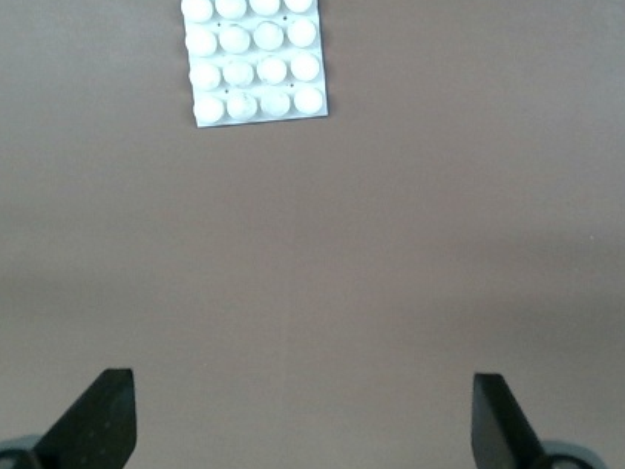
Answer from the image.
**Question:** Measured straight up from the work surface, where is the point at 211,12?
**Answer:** around 1.6cm

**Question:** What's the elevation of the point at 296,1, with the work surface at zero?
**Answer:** around 1.8cm

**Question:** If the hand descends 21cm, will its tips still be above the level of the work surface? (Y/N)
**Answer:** Y

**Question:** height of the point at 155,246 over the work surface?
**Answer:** around 0.0cm

